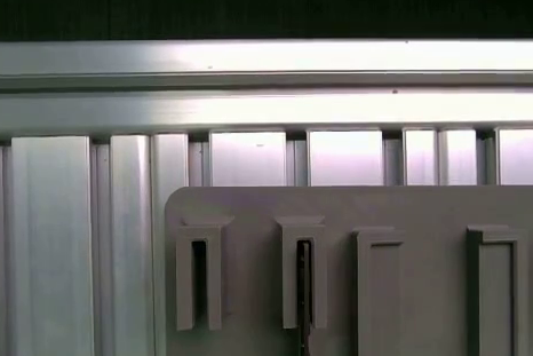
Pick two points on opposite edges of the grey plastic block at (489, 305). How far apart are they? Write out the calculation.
Actual size ≈ 2.1 cm
Edge pixels: (468, 305), (527, 305)
Size in pixels = 527 − 468 = 59 px
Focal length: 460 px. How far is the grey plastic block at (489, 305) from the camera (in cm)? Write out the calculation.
Depth = focal length × actual size ÷ size in pixels = 460 × 2.1 ÷ 59 = 16.4 cm
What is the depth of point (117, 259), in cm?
18.2
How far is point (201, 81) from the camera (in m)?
0.183
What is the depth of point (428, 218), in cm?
18.0
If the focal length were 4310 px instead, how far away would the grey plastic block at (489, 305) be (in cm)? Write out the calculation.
Depth = focal length × actual size ÷ size in pixels = 4310 × 2.1 ÷ 59 = 153.4 cm
